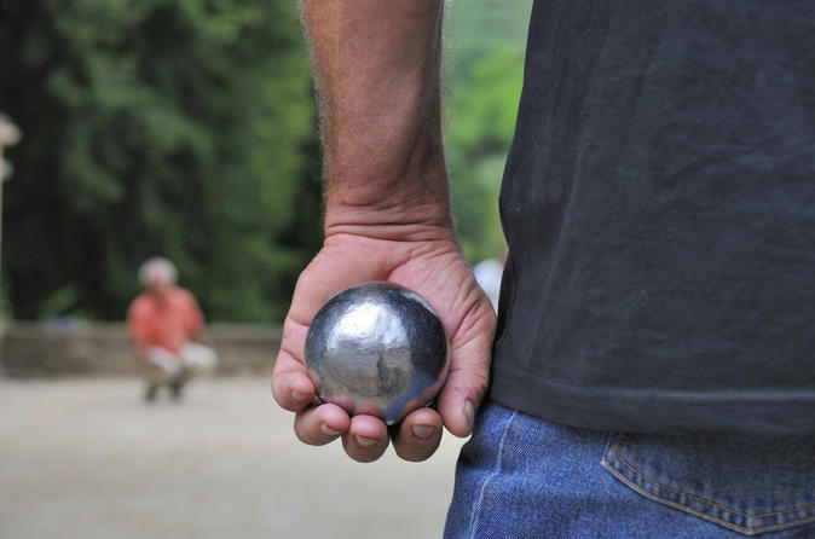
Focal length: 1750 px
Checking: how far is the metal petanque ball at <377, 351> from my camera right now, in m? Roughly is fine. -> It's about 0.90 meters away.
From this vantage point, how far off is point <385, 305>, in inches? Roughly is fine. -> Estimated at 36 inches.
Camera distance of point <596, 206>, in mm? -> About 879 millimeters from the camera.
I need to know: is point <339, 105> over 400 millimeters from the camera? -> Yes
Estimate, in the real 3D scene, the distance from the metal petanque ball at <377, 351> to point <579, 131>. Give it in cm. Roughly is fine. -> Looks like 15 centimeters.
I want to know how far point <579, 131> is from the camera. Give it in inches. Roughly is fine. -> I'd estimate 35 inches.
